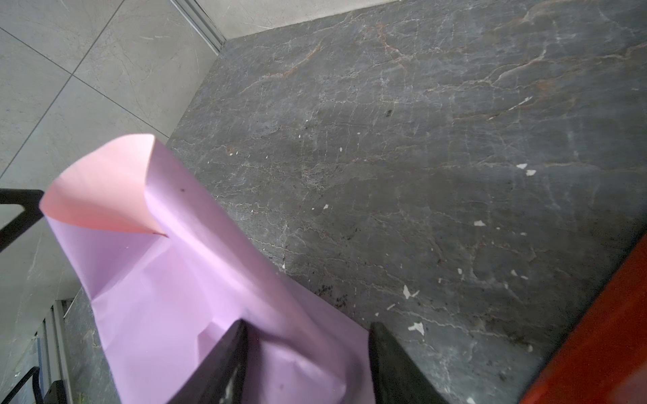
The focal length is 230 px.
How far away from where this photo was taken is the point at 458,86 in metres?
0.227

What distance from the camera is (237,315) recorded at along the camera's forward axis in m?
0.083

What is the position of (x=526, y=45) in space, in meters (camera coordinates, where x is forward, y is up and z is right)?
(0.208, 0.134, 0.199)

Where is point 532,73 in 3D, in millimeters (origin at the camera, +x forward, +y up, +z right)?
(198, 105, 194)

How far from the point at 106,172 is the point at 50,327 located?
656mm

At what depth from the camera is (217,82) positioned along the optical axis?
1.697 ft

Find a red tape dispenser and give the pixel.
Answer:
(595,332)

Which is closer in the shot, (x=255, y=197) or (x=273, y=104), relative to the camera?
(x=255, y=197)

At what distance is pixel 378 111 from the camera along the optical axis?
0.265 m

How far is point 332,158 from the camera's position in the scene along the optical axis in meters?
0.273

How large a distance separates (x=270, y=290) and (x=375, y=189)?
18.0 cm

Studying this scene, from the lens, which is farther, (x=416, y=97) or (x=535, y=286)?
(x=416, y=97)

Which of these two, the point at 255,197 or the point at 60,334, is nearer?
the point at 255,197

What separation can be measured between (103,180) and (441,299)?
0.722 ft

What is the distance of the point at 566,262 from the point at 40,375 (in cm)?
76.7

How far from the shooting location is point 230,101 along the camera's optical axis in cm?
45.3

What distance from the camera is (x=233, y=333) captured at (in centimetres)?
8.1

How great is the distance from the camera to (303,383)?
0.076m
